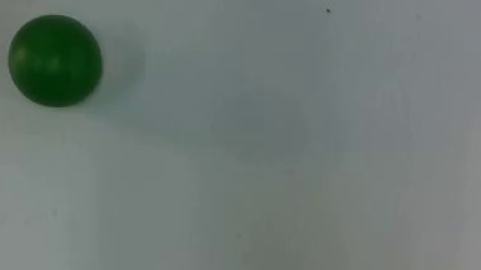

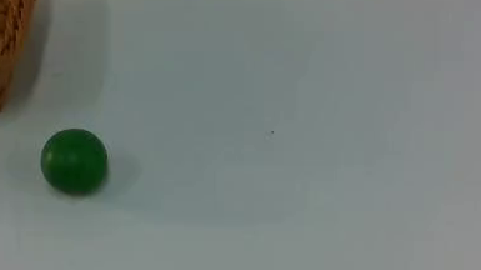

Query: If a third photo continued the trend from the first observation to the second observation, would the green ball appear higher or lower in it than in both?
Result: lower
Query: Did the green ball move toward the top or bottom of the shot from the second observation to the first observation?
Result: top
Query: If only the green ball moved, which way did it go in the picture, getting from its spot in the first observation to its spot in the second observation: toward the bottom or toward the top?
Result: toward the bottom
